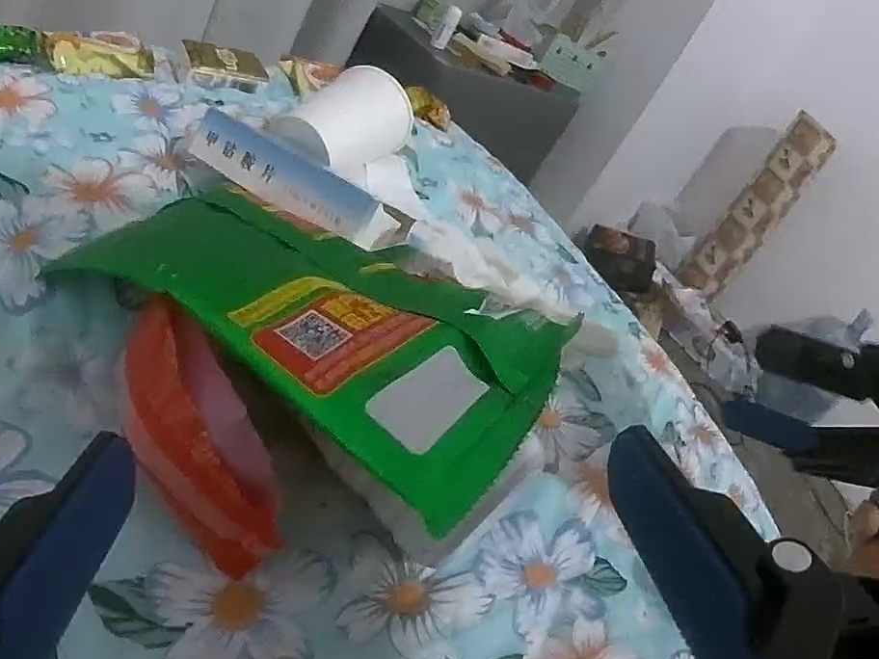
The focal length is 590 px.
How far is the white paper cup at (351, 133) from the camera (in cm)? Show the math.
True size ≈ 6.0 cm
Edges: (321, 88), (370, 161)
Apparent size = √((370 - 321)² + (161 - 88)²) = 88 px
Depth = focal length · true size / apparent size = 590 · 6.0 / 88 = 40.2 cm
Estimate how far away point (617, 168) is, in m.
1.640
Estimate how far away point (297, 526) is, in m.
0.209
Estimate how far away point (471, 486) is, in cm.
14.5
